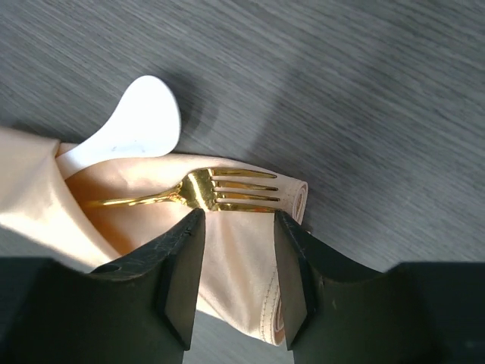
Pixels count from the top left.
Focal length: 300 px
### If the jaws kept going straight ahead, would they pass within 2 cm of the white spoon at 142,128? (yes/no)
No.

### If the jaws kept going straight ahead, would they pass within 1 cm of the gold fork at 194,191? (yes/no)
No.

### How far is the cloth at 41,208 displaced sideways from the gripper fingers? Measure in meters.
Left by 0.13 m.

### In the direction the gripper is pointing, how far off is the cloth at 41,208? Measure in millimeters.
30 mm.

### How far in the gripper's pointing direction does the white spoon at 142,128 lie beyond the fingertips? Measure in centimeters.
6 cm.

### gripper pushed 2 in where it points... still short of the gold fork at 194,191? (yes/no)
No.

